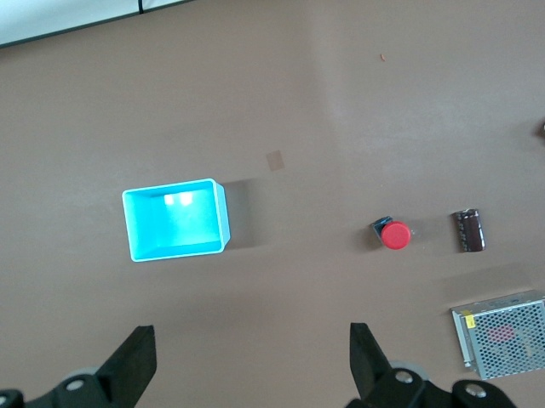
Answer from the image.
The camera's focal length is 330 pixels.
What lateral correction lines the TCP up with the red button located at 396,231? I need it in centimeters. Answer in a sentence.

The TCP must translate sideways to align with the red button located at 396,231, by 17.5 cm right.

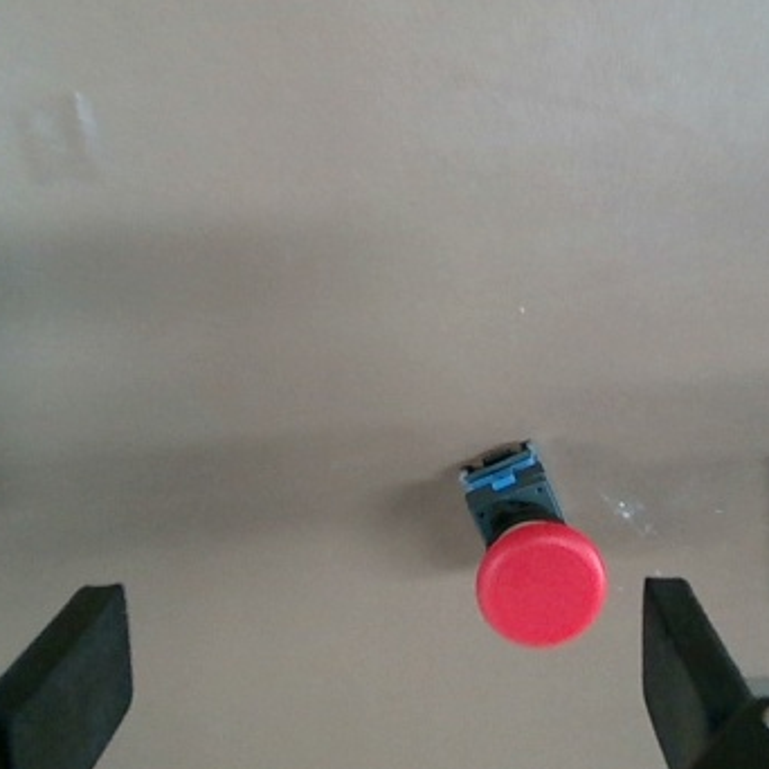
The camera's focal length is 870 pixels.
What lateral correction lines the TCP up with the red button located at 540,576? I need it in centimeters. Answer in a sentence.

The TCP must translate sideways to align with the red button located at 540,576, by 3.8 cm right.

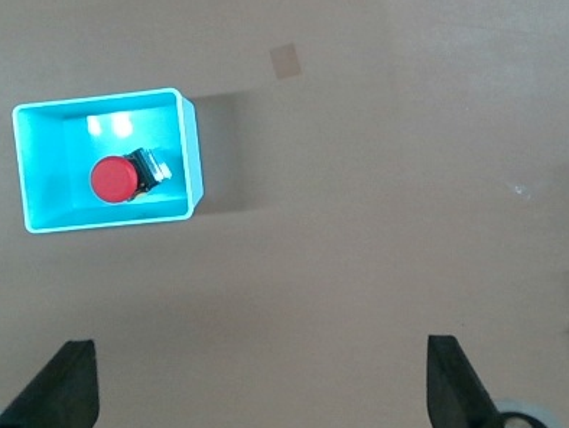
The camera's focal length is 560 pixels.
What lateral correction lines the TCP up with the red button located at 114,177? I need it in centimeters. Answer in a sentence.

The TCP must translate sideways to align with the red button located at 114,177, by 14.1 cm left.

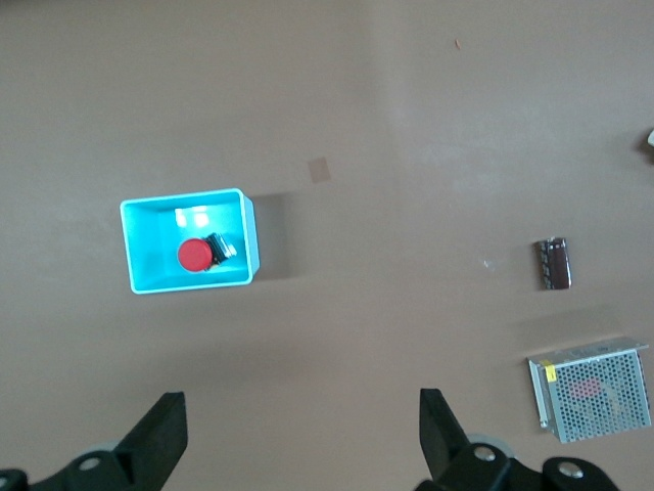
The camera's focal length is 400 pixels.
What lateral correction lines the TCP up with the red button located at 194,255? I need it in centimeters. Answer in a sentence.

The TCP must translate sideways to align with the red button located at 194,255, by 14.2 cm left.

